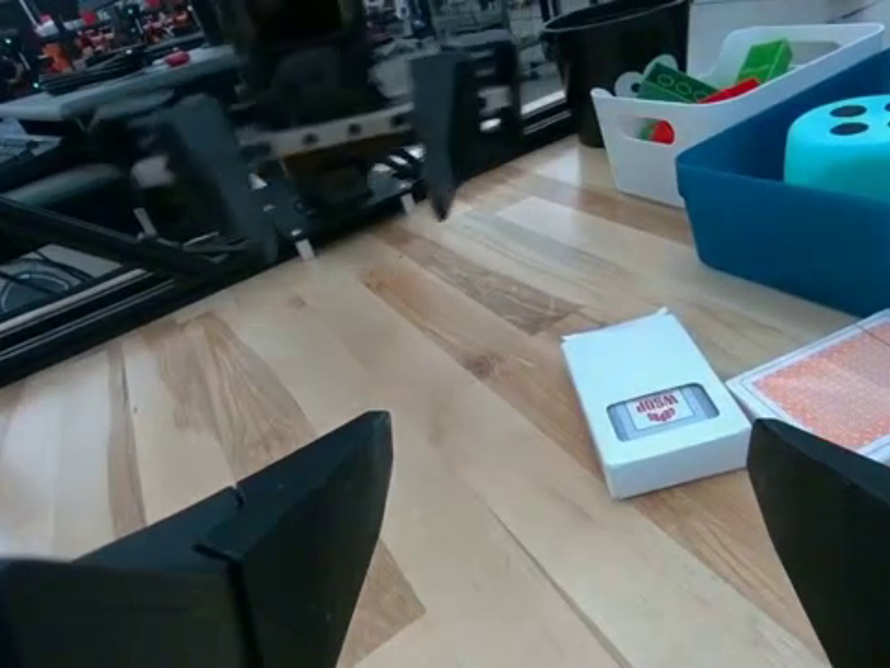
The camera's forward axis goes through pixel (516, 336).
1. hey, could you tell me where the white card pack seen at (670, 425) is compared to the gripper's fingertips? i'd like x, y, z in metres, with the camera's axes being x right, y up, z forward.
(0.053, -0.018, 0.138)
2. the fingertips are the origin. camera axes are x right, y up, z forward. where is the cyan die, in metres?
(0.158, 0.105, 0.165)
